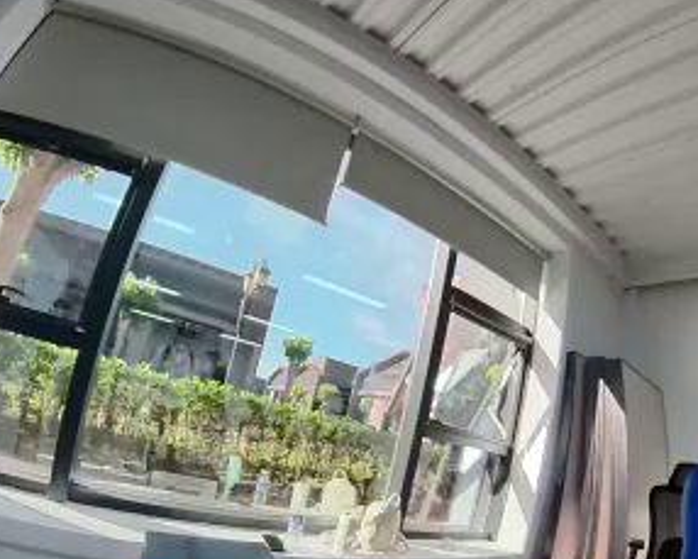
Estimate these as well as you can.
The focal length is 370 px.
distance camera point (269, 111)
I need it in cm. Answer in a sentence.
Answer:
Point (269, 111) appears at a camera distance of 189.4 centimeters.
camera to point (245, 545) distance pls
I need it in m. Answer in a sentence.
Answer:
The z-distance from the camera to point (245, 545) is 0.953 meters.
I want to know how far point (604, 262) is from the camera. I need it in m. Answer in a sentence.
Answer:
The range from the camera to point (604, 262) is 2.821 meters.
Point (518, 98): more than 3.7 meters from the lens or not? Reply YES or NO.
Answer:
NO
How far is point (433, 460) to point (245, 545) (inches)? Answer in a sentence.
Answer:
As the crow flies, point (433, 460) to point (245, 545) is 58.8 inches.
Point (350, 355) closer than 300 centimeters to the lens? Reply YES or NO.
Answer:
YES
